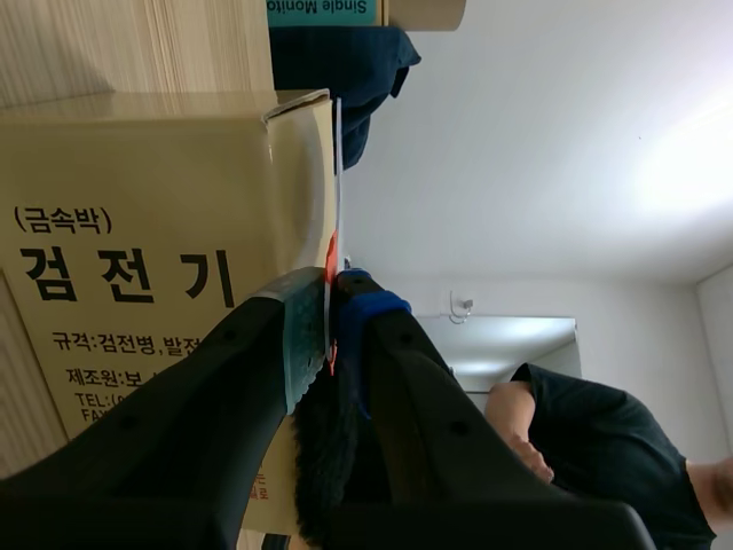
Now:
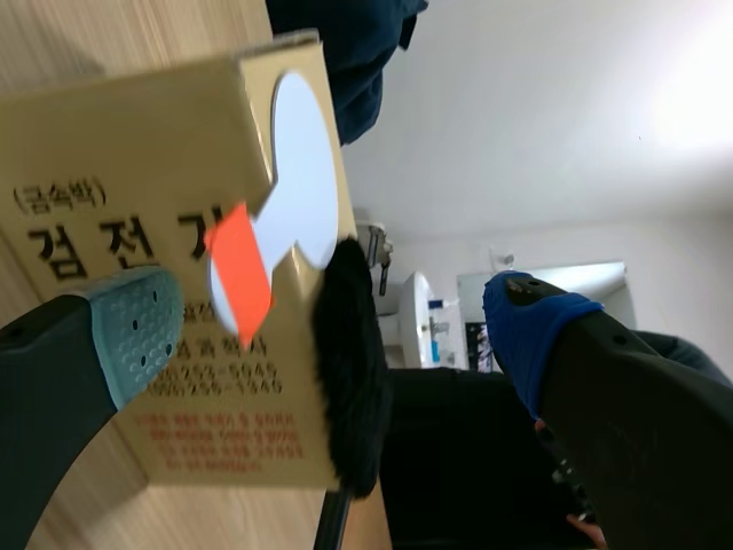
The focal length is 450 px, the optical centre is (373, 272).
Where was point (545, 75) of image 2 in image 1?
[520, 135]
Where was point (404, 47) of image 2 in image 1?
[394, 96]
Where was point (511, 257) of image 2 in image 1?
[470, 302]
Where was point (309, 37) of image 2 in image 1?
[322, 93]
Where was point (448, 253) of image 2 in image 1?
[410, 291]
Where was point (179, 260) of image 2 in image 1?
[174, 295]
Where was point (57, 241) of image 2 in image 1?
[51, 261]
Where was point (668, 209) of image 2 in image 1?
[619, 273]
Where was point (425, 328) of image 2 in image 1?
hidden
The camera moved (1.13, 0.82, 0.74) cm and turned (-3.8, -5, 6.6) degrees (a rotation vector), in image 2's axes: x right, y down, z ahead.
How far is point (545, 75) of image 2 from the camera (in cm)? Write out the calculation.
Match in image 1: (520, 135)
Lens distortion: small
Without the rotation = (520, 135) rotated by (3.8, 5, -6.6) degrees = (549, 77)
Disparity in x = 549 − 545 = 4 px, too small to triangulate
Depth ≈ 128.7 cm
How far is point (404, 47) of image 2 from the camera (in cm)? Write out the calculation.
Match in image 1: (394, 96)
Lens distortion: small
Without the rotation = (394, 96) rotated by (3.8, 5, -6.6) degrees = (412, 56)
Disparity in y = 56 − 47 = 9 px, too small to triangulate
Depth ≈ 64.8 cm
